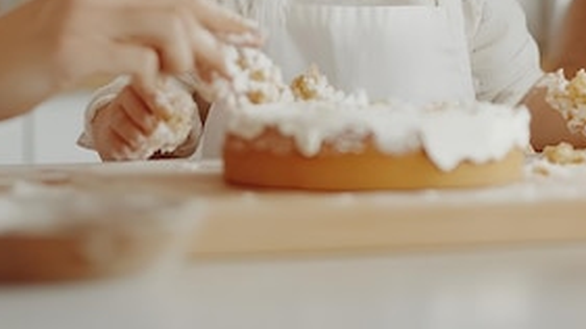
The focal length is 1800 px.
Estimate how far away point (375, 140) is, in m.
1.516
